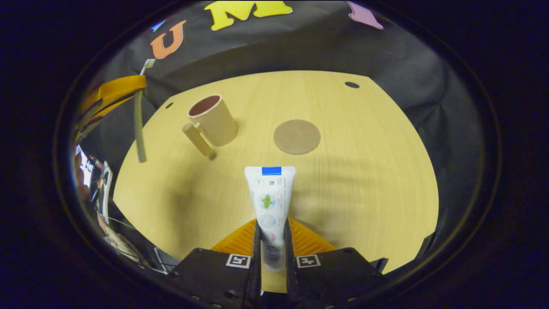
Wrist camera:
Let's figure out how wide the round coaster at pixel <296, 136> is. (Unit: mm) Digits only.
91
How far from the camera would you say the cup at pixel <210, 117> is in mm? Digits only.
208
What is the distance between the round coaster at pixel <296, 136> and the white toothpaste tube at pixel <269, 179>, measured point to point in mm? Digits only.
167
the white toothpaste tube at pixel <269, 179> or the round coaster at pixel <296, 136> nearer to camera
white toothpaste tube
